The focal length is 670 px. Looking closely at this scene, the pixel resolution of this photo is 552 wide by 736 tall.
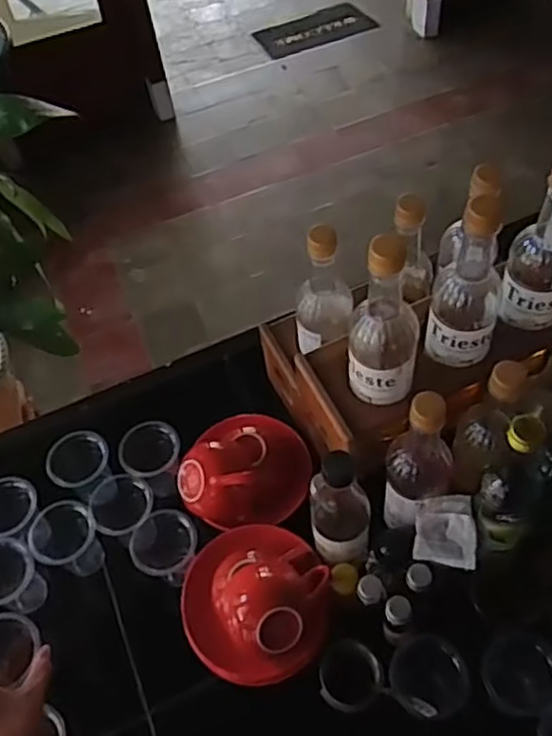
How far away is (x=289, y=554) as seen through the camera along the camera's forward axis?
0.764 metres

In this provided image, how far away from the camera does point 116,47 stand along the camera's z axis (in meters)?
2.408

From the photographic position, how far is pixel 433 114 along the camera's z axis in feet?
7.800

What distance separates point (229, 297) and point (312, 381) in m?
1.410

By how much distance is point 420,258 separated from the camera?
0.760 meters

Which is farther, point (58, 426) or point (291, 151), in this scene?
point (291, 151)

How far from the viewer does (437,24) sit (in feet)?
8.461

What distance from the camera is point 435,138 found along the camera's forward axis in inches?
93.01

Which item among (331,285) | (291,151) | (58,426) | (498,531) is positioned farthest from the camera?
(291,151)

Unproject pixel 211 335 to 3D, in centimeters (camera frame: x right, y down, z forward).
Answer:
(-19.7, -10.1, 206.9)

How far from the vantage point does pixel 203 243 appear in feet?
7.252

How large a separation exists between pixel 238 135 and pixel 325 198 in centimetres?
50.7

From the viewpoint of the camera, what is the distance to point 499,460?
2.096ft

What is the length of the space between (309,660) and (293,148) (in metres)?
2.228

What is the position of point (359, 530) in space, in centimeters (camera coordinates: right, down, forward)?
(8.6, 16.7, 69.6)

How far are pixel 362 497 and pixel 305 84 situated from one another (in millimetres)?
2377

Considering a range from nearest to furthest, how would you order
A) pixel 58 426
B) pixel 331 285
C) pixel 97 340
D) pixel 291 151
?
pixel 331 285, pixel 58 426, pixel 97 340, pixel 291 151

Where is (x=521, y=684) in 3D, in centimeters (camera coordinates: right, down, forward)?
(25.7, 33.2, 71.3)

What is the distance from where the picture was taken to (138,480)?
0.767m

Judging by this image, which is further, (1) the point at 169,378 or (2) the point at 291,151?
(2) the point at 291,151

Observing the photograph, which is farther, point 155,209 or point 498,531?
point 155,209

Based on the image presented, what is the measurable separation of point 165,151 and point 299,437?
2.039 meters

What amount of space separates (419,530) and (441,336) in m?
0.199
